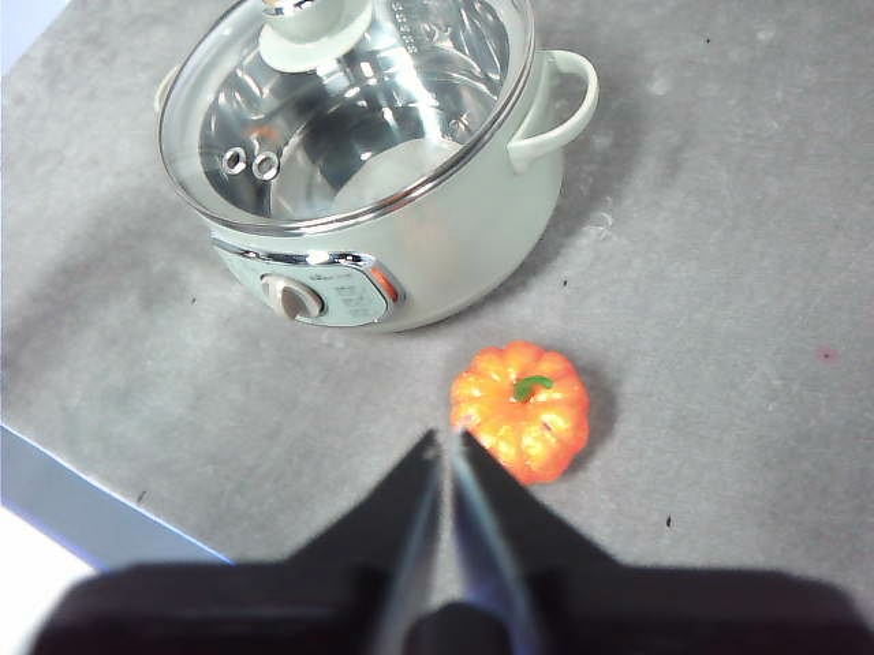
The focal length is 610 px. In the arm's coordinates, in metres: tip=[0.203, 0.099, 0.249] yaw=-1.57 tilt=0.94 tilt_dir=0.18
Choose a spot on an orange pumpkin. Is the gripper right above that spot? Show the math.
Orange pumpkin: pixel (520, 399)
Going straight down, the gripper lands at: (545, 599)
Error right in the picture ≈ -0.002 m
Error up in the picture ≈ 0.095 m
Picture right, in the arm's axes = (cos(yaw), sin(yaw)) = (cos(-1.57), sin(-1.57)) = (0.001, -1.000)
Picture up, in the arm's axes = (-sin(yaw), cos(yaw)) = (1.000, 0.001)
Move = error right · picture right + error up · picture up = -0.002 · (0.001, -1.000) + 0.095 · (1.000, 0.001) = (0.095, 0.002) m
Target = tip + move = (0.203, 0.099) + (0.095, 0.002) = (0.298, 0.101) m
Length of the move = √(0.095² + 0.002²) = 0.095 m
Lined up (within 0.02 m)? 0.095 ≥ 0.02, so no
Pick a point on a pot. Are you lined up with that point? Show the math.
Pot: pixel (362, 149)
Going straight down, the gripper lands at: (545, 599)
Error right in the picture ≈ -0.122 m
Error up in the picture ≈ 0.336 m
Picture right, in the arm's axes = (cos(yaw), sin(yaw)) = (cos(-1.57), sin(-1.57)) = (0.001, -1.000)
Picture up, in the arm's axes = (-sin(yaw), cos(yaw)) = (1.000, 0.001)
Move = error right · picture right + error up · picture up = -0.122 · (0.001, -1.000) + 0.336 · (1.000, 0.001) = (0.336, 0.122) m
Target = tip + move = (0.203, 0.099) + (0.336, 0.122) = (0.539, 0.221) m
Length of the move = √(0.336² + 0.122²) = 0.357 m
Lined up (within 0.02 m)? 0.357 ≥ 0.02, so no
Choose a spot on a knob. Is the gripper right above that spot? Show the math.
Knob: pixel (292, 299)
Going straight down, the gripper lands at: (545, 599)
Error right in the picture ≈ -0.129 m
Error up in the picture ≈ 0.154 m
Picture right, in the arm's axes = (cos(yaw), sin(yaw)) = (cos(-1.57), sin(-1.57)) = (0.001, -1.000)
Picture up, in the arm's axes = (-sin(yaw), cos(yaw)) = (1.000, 0.001)
Move = error right · picture right + error up · picture up = -0.129 · (0.001, -1.000) + 0.154 · (1.000, 0.001) = (0.154, 0.129) m
Target = tip + move = (0.203, 0.099) + (0.154, 0.129) = (0.357, 0.228) m
Length of the move = √(0.154² + 0.129²) = 0.201 m
Lined up (within 0.02 m)? 0.201 ≥ 0.02, so no
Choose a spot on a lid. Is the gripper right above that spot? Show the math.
Lid: pixel (317, 149)
Going straight down, the gripper lands at: (545, 599)
Error right in the picture ≈ -0.152 m
Error up in the picture ≈ 0.324 m
Picture right, in the arm's axes = (cos(yaw), sin(yaw)) = (cos(-1.57), sin(-1.57)) = (0.001, -1.000)
Picture up, in the arm's axes = (-sin(yaw), cos(yaw)) = (1.000, 0.001)
Move = error right · picture right + error up · picture up = -0.152 · (0.001, -1.000) + 0.324 · (1.000, 0.001) = (0.324, 0.152) m
Target = tip + move = (0.203, 0.099) + (0.324, 0.152) = (0.527, 0.251) m
Length of the move = √(0.324² + 0.152²) = 0.358 m
Lined up (within 0.02 m)? 0.358 ≥ 0.02, so no
